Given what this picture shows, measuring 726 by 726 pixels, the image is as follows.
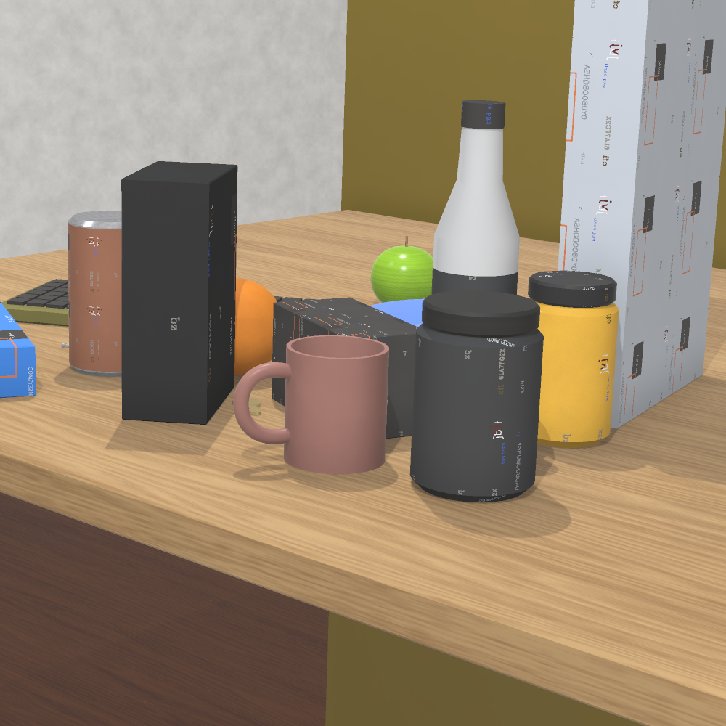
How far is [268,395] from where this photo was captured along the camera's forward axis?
48.76 inches

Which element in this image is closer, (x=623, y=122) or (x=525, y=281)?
(x=623, y=122)

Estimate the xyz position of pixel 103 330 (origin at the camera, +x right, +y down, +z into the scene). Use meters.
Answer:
(-0.201, -0.025, 1.263)

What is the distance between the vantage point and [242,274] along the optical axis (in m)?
1.705

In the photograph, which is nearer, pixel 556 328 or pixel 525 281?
pixel 556 328

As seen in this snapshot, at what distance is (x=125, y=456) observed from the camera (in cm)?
107.6

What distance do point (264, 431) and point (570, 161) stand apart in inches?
11.74

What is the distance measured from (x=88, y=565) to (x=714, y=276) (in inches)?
73.19

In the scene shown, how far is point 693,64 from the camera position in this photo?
1.209m

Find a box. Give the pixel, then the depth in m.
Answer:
(178, 290), 1.133 m

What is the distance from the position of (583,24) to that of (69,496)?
0.476 meters

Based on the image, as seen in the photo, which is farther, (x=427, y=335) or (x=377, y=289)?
(x=377, y=289)

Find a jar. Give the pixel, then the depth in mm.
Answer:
(476, 396), 985 mm

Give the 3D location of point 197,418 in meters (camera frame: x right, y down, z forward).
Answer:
(-0.117, 0.039, 1.153)

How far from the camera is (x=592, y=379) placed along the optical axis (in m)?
1.114

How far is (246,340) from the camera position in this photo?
125.3 cm

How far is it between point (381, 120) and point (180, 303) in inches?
40.51

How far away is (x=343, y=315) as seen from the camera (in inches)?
46.20

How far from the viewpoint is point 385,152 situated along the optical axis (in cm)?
212.0
